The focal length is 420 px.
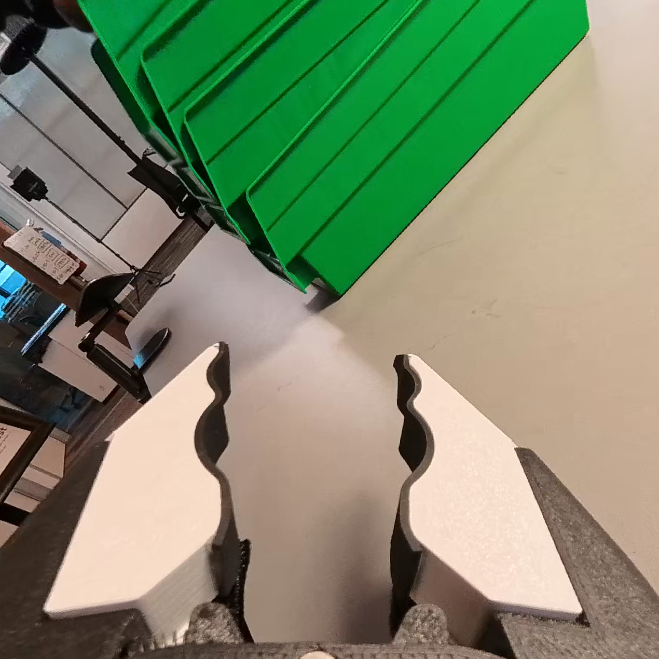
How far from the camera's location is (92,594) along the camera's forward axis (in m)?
0.056

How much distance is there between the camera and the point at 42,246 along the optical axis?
239.2 centimetres

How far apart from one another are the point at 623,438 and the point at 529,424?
0.031 metres

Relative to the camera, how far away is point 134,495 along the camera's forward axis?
7.3cm

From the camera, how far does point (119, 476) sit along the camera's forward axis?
0.078 m

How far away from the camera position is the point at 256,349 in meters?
0.363

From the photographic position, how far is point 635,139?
9.29 inches

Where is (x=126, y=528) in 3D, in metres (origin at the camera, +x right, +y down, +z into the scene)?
(-0.035, 0.035, 0.067)

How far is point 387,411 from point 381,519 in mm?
58

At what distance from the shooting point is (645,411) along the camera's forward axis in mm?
140

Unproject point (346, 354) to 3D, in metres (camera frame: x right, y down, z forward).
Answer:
(0.010, 0.020, 0.271)

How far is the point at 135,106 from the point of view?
0.268 metres

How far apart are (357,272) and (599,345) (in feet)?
0.606

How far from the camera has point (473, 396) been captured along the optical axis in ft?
0.613

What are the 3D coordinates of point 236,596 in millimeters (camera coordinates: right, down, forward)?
(-47, 135, 187)
